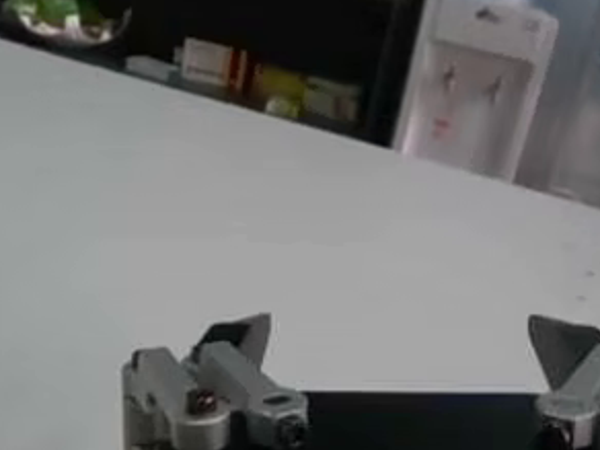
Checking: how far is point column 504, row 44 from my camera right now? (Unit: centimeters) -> Its depth is about 142.5 cm.
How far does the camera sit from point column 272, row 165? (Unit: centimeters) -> Its depth is about 56.1 cm.
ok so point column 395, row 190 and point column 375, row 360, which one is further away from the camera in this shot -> Point column 395, row 190 is further.
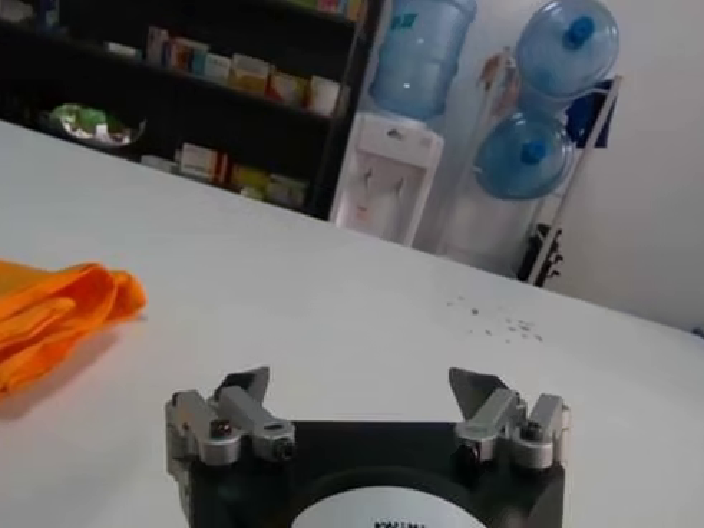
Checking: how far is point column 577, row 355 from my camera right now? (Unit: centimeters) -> Its depth is about 48.8 cm.
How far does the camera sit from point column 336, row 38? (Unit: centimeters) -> Its depth is about 174.7 cm.
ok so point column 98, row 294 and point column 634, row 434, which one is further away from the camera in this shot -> Point column 634, row 434 is further.
